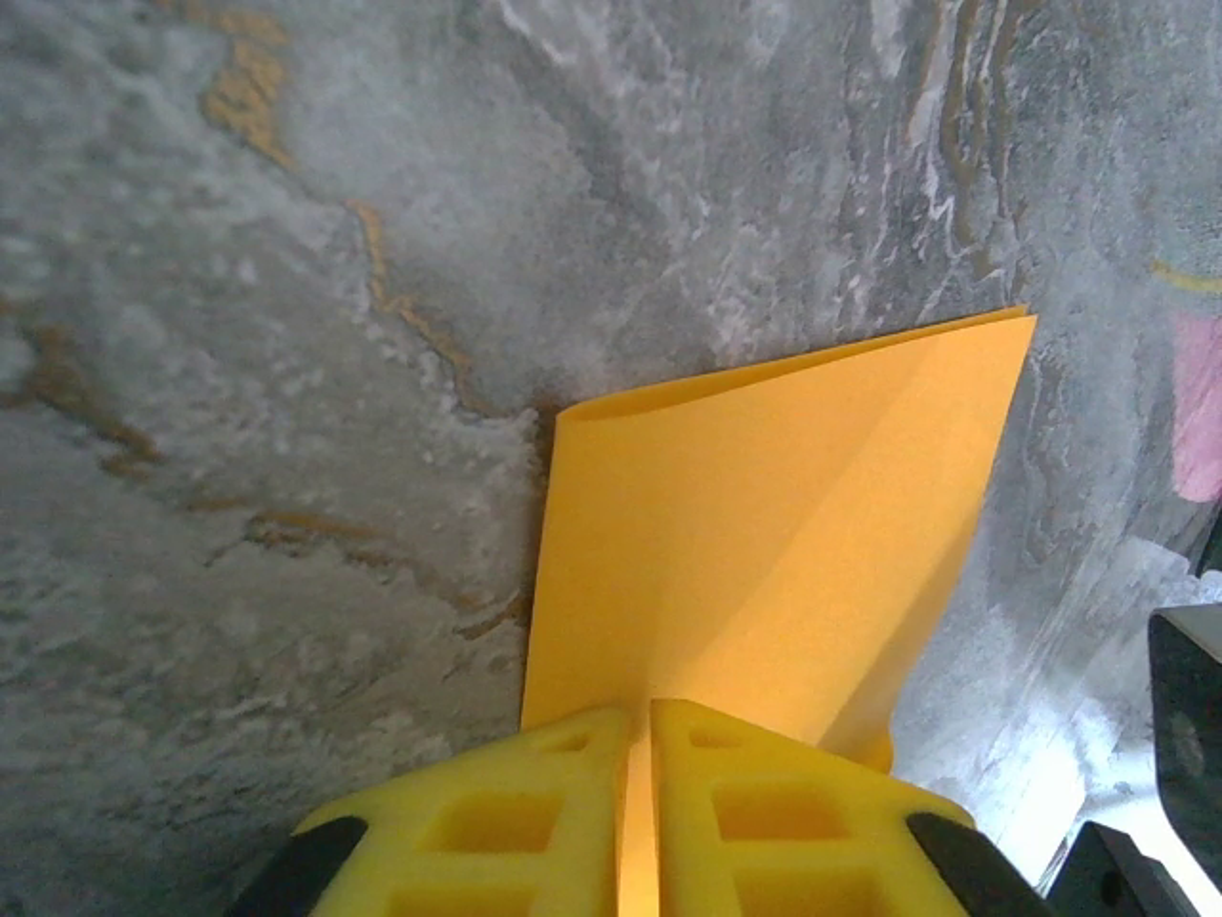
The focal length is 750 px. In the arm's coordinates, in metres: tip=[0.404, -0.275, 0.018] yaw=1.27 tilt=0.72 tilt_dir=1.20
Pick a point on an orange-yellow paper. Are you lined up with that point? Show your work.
Orange-yellow paper: pixel (757, 526)
Where the gripper would land if lowered vertically: (624, 736)
Gap right in the image: about 0.020 m
Gap up in the image: about 0.024 m
Image right, in the arm's axes = (cos(yaw), sin(yaw)) = (cos(1.27), sin(1.27)) = (0.296, 0.955)
Image up, in the arm's axes = (-sin(yaw), cos(yaw)) = (-0.955, 0.296)
Move = gap right * image right + gap up * image up = 0.020 * (0.296, 0.955) + 0.024 * (-0.955, 0.296) = (-0.017, 0.026) m
Goal = tip + move = (0.404, -0.275) + (-0.017, 0.026) = (0.387, -0.249) m
Length of the move = sqrt((-0.017)^2 + 0.026^2) = 0.031 m
Lined up (within 0.02 m)? 0.031 >= 0.02, so no
